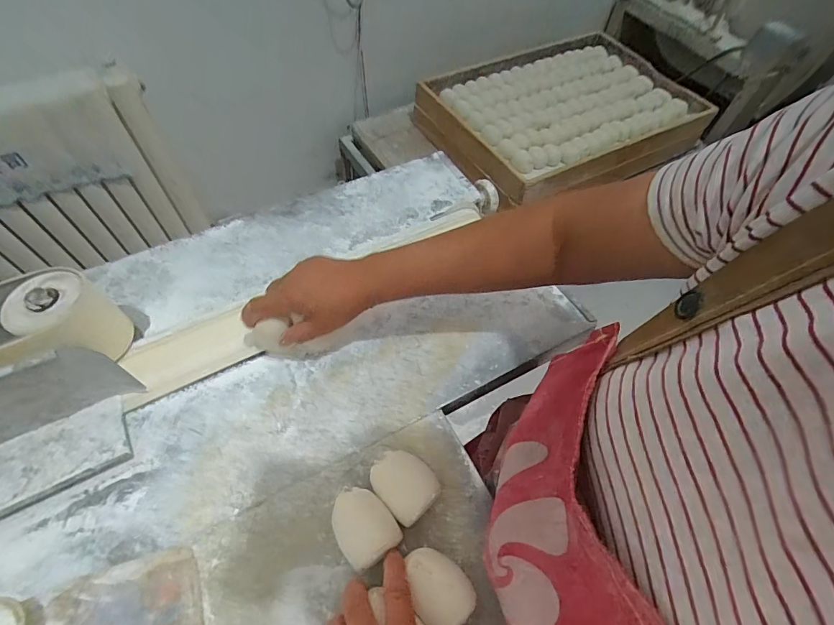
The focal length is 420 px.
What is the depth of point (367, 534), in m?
0.37
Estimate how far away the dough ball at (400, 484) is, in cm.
41.4
